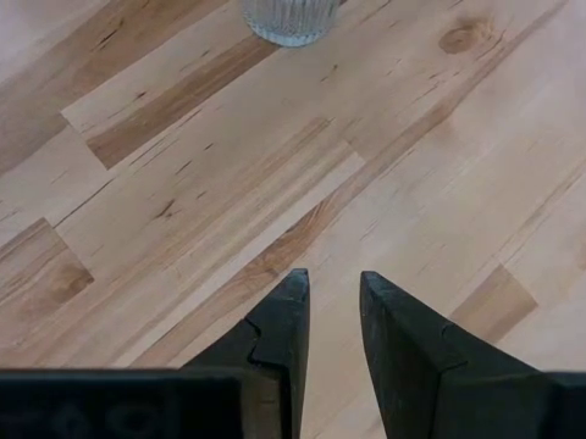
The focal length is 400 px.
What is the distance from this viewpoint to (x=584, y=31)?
0.869ft

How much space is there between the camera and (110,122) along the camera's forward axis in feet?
0.726

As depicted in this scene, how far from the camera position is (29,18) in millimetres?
231

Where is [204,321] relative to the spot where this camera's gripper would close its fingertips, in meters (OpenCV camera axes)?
(-0.058, 0.032, 0.094)

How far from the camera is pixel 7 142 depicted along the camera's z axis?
0.214 metres

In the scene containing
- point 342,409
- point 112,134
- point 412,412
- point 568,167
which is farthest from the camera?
point 568,167

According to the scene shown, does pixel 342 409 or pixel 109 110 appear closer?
pixel 342 409

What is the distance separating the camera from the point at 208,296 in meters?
0.205

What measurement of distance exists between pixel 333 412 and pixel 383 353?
0.427ft

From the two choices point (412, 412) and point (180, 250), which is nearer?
point (412, 412)

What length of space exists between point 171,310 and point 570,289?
224 mm

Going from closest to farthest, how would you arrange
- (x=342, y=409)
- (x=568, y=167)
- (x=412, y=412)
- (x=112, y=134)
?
(x=412, y=412)
(x=342, y=409)
(x=112, y=134)
(x=568, y=167)

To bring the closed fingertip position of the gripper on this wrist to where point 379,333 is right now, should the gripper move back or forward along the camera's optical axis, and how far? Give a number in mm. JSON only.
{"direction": "back", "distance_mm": 20}

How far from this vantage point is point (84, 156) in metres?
0.216

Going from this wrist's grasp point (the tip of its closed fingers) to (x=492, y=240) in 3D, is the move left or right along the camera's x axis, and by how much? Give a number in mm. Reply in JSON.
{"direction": "right", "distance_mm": 103}

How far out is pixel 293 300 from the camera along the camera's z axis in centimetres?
8.6

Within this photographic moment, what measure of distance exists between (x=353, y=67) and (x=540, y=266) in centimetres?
16.2

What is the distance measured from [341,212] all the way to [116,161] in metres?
0.126

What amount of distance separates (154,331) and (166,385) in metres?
0.180

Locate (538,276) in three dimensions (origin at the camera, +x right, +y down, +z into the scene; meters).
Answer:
(0.142, 0.033, 0.223)

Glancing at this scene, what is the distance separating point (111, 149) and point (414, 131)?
17.4cm

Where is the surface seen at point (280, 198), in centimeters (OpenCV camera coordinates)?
(-0.7, -1.2, 22.0)

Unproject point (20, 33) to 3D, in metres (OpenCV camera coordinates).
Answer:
(-0.156, -0.106, 0.228)

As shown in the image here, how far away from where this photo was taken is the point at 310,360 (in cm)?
20.3

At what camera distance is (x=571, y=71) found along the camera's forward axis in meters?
0.257

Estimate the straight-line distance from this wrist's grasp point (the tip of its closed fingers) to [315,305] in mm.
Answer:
103
